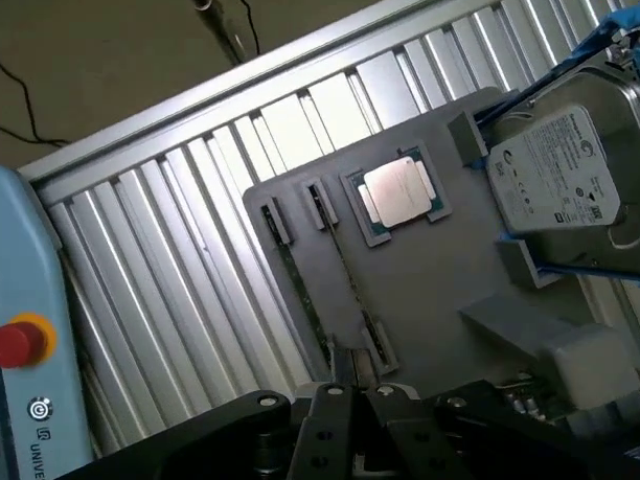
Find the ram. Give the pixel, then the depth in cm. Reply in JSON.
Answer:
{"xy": [350, 279], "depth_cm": 30.5}

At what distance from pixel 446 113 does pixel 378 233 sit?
0.103 m

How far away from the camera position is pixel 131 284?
0.318 metres

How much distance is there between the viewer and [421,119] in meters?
0.304

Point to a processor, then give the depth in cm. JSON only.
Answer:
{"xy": [398, 192], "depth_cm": 29.1}

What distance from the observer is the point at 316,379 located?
314 millimetres

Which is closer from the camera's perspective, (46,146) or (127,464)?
(127,464)

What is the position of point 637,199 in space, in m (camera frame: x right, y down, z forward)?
(0.136, -0.017, 0.174)

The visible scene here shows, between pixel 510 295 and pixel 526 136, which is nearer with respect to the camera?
pixel 526 136

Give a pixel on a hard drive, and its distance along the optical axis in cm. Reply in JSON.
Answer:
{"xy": [561, 177], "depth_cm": 21.6}

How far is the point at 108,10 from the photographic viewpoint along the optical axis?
3.806 ft

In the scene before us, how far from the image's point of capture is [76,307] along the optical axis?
31.8 cm

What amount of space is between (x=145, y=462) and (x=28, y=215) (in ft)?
0.890

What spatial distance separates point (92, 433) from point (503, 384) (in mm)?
314

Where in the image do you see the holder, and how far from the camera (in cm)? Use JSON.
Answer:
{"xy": [435, 292], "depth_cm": 30.5}

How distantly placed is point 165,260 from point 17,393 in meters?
0.134

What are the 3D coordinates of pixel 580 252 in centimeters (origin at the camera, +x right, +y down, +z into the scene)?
(14.4, 0.7, 22.5)

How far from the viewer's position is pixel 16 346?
26.4 cm

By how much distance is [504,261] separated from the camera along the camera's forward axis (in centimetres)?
30.2

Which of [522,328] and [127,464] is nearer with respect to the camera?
[127,464]

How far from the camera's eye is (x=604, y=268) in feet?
0.705
